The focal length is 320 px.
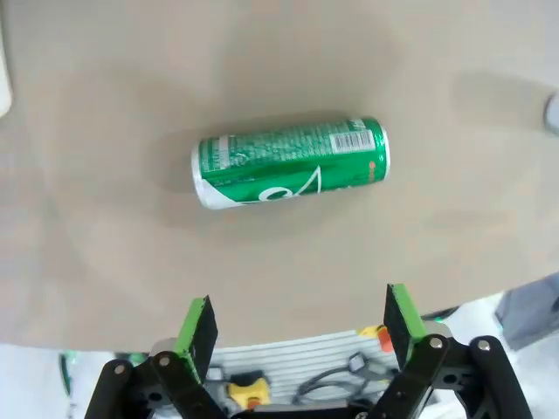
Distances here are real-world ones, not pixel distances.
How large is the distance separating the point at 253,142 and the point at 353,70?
9.5 centimetres

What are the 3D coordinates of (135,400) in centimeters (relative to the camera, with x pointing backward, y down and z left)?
(-8.7, 6.3, 5.0)

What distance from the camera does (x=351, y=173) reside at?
20.6cm

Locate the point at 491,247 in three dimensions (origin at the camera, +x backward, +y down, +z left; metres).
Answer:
(-0.334, 0.041, -0.262)

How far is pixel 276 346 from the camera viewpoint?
60.9 cm

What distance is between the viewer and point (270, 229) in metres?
0.285

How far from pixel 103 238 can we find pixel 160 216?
69 millimetres

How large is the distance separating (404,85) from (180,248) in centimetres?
24.5

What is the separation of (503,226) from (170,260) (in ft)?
1.245

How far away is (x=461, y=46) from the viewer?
0.678 ft

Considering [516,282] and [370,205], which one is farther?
[516,282]

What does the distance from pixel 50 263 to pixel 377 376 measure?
27.91 inches

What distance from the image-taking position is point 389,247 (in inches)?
12.32

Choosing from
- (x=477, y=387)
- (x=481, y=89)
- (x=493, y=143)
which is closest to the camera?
(x=477, y=387)

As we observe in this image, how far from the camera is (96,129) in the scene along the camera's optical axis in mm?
218

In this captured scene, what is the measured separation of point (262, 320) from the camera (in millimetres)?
356

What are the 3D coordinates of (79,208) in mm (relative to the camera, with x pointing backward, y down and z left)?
(-253, -6, 188)

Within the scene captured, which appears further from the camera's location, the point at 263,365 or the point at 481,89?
the point at 263,365

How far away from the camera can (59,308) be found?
1.054ft

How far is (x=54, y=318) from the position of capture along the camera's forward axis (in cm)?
33.1

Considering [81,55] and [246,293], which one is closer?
[81,55]

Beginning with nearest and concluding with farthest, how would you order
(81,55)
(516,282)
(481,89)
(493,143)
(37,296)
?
(81,55)
(481,89)
(493,143)
(37,296)
(516,282)
